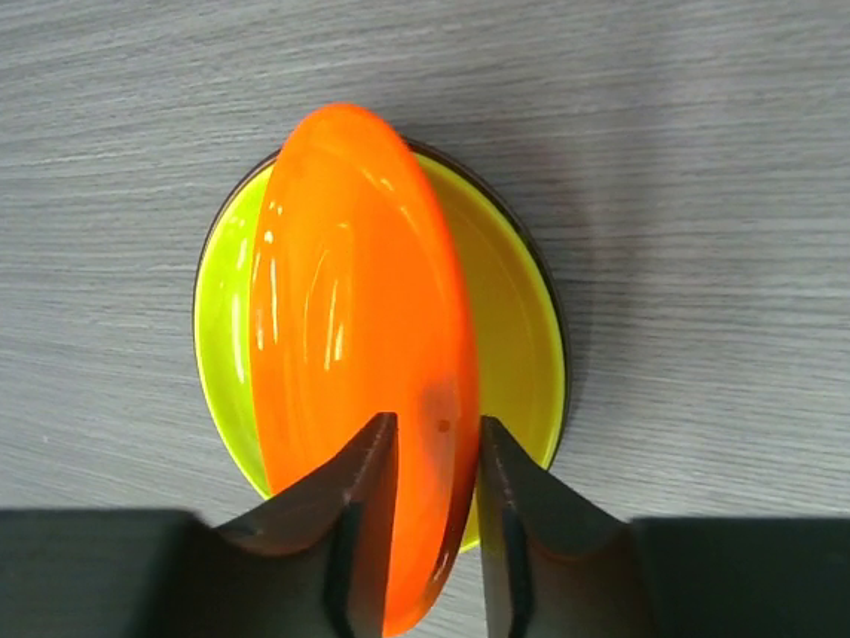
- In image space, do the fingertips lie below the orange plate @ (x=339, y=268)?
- Yes.
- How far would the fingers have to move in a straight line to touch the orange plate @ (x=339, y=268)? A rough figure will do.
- 2 in.
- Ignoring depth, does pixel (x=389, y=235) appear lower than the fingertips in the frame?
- No.
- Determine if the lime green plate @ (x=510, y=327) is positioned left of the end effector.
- No.
